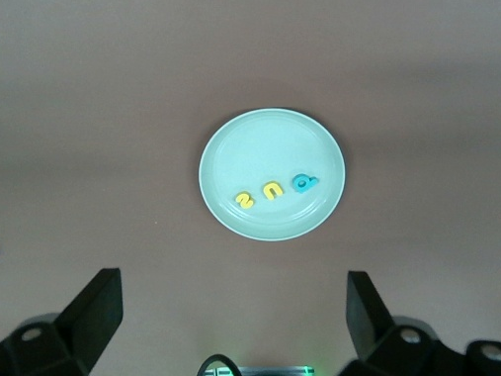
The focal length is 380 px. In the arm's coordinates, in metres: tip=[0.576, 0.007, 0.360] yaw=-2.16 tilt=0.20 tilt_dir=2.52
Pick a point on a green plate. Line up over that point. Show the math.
Green plate: pixel (241, 148)
Going straight down, the gripper lands at: (254, 99)
Offset right in the picture ≈ -0.019 m
Offset up in the picture ≈ -0.069 m
Picture right, in the arm's axes = (cos(yaw), sin(yaw)) = (cos(-2.16), sin(-2.16)) = (-0.556, -0.831)
Picture up, in the arm's axes = (-sin(yaw), cos(yaw)) = (0.831, -0.556)
Move = offset right × picture right + offset up × picture up = -0.019 × (-0.556, -0.831) + (-0.069) × (0.831, -0.556) = (-0.047, 0.054) m
New position = tip + move = (0.576, 0.007) + (-0.047, 0.054) = (0.529, 0.061) m
Length of the move = √((-0.047)² + 0.054²) = 0.072 m
Lined up already (within 0.02 m)? 0.072 ≥ 0.02, so no
